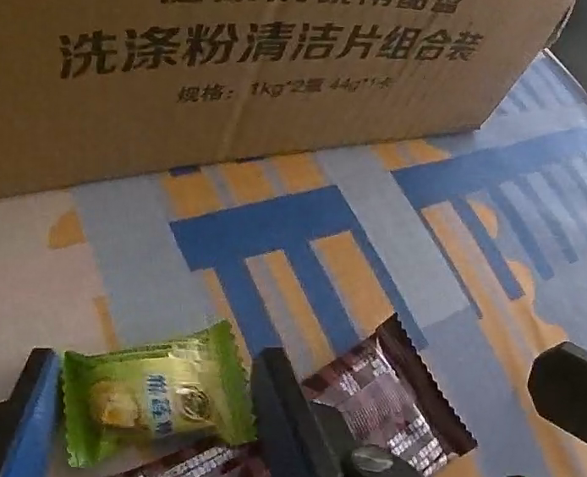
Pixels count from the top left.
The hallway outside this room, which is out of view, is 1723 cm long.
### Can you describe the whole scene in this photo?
A brown cardboard box printed with dark Chinese text stands at the top of the view, on a patterned cloth-like surface. In front of it are a small green wrapped packet and dark reddish-brown wrapping with serrated edges. Dark gripper parts stick into the view from the bottom and right edges.

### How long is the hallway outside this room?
1723 cm

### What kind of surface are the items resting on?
They rest on a cloth-like surface with a blue, orange and pale geometric pattern.

### Depth to pixel (466, 132), please.
22.3 centimetres.

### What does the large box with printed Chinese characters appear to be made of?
It appears to be made of brown cardboard.

### Pick the farther one: pixel (19, 265) or pixel (549, 198).
Pixel (549, 198).

